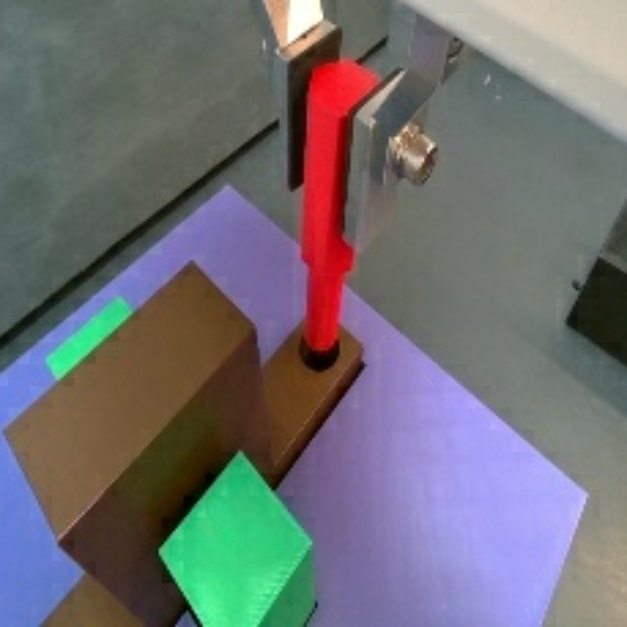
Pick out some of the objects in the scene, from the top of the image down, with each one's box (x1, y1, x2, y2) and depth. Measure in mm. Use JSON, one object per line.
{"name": "brown block", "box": [5, 266, 271, 627], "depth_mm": 102}
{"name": "green block", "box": [47, 298, 131, 381], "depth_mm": 155}
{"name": "brown block", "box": [263, 329, 361, 485], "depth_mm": 189}
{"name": "green block", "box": [159, 452, 315, 627], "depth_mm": 113}

